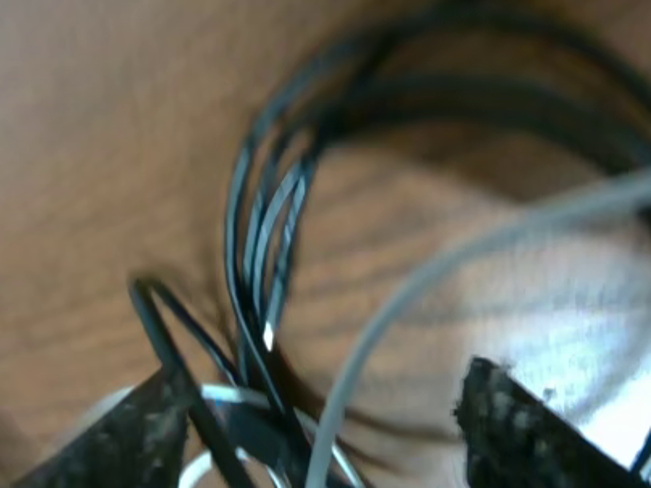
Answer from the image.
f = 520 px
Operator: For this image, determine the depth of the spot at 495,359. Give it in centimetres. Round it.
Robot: 15
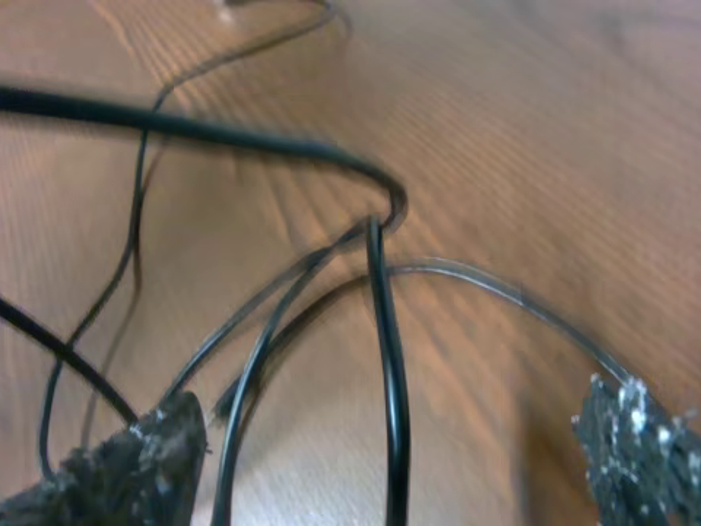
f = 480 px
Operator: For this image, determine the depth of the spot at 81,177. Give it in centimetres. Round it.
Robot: 37
